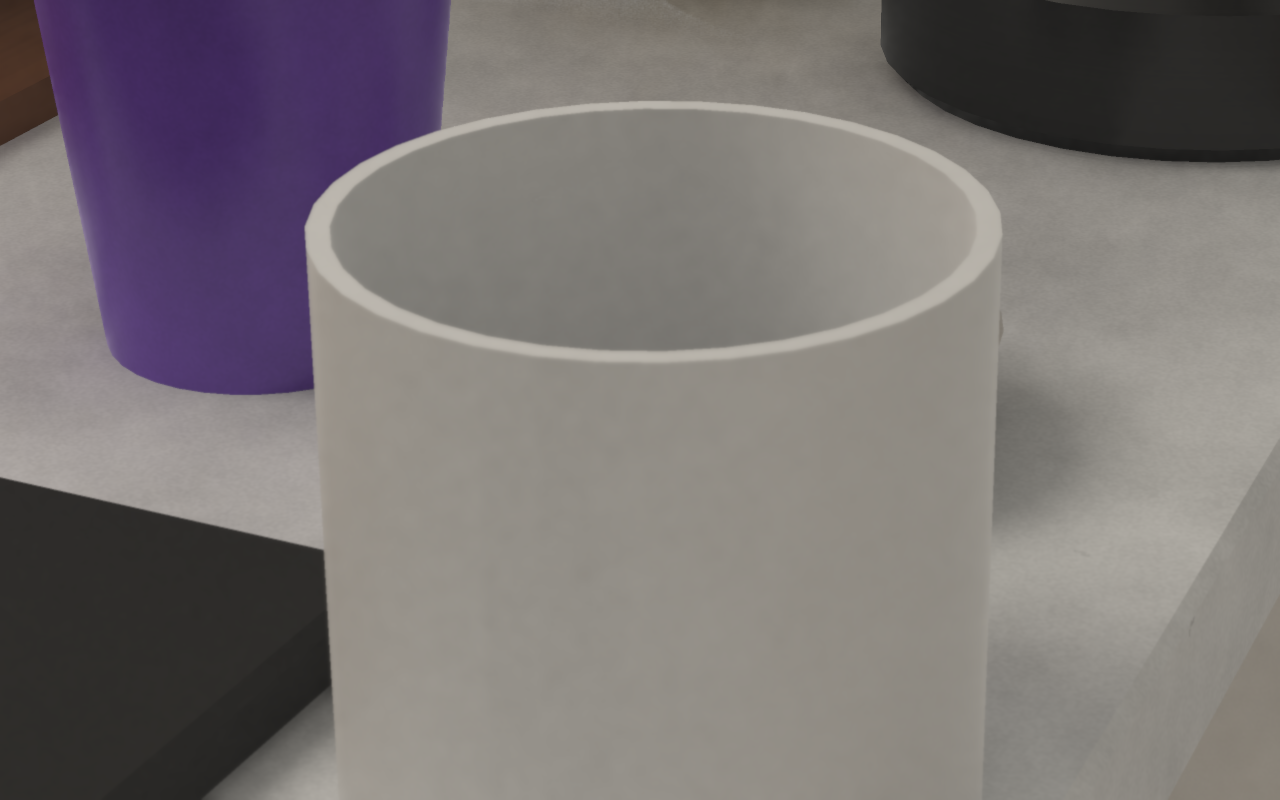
### Judge whether the mug at 657,488 lies more than 60 cm away from the camera.
no

### What's the distance from my viewpoint to pixel 993,618? Tell me briefly.
About 47.9 cm from the camera.

### Tell me the distance from the camera to pixel 797,12. Tell me briefly.
Looks like 73.0 cm.

### Quick check: how far is pixel 305,568 from the mug at 657,488? Tell me briefly.
Roughly 10.9 cm.

### How far away does pixel 305,568 sit from the point where this was shot? Tell me briefly.
Looks like 47.0 cm.

### Need to know if pixel 291,546 is further from the camera than pixel 383,587.
yes

